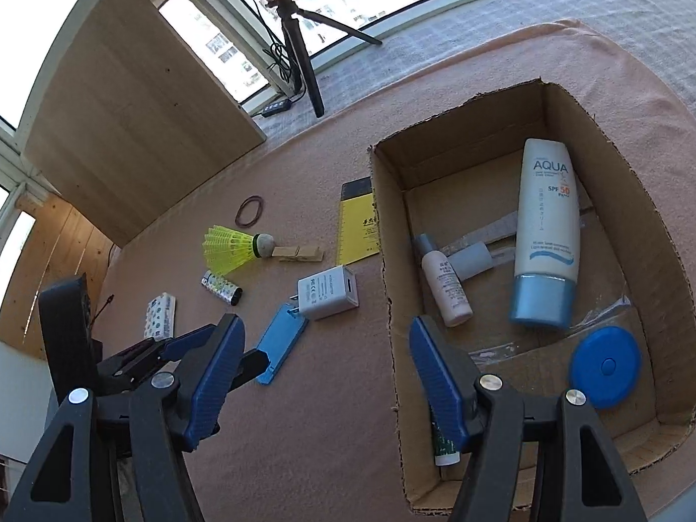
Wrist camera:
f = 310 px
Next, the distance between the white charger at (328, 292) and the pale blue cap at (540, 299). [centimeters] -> 16.3 cm
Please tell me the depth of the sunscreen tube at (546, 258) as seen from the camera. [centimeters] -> 15.6 cm
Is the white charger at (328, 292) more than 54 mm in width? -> no
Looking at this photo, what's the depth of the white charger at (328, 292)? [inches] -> 10.0 in
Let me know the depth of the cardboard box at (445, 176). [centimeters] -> 26.2 cm
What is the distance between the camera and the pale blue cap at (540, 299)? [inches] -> 5.9 in
